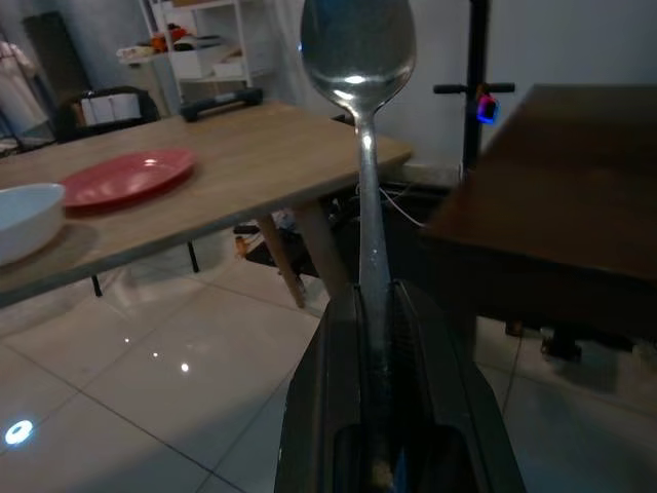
Which has the larger depth value, the spot at 587,444 or the spot at 322,161?
(A) the spot at 587,444 (B) the spot at 322,161

A

Find the distance between the spot at 520,352 and the camera.
(A) 64.2cm (B) 114.4cm (C) 204.0cm (D) 36.0cm

B

Estimate the distance between the camera and the spot at 49,413.
(A) 201.8cm (B) 109.4cm (C) 372.3cm (D) 686.7cm

B

I'm trying to tell which is farther from the camera, the spot at 128,235 or the spot at 113,183.
(A) the spot at 113,183 (B) the spot at 128,235

A

Is the spot at 389,75 more distant from the camera than 10cm?
(A) No (B) Yes

B

Compute the norm of the vector from the spot at 322,161 to the spot at 520,352.
(A) 91.0cm (B) 61.6cm (C) 134.4cm (D) 41.7cm

A

Please determine how far apart the spot at 128,235 and the spot at 113,183 are.
(A) 49.2cm (B) 20.0cm (C) 12.8cm (D) 31.4cm

B

how far is it the spot at 49,413 to the spot at 587,444
(A) 131.6cm (B) 251.9cm (C) 68.8cm (D) 36.0cm

A

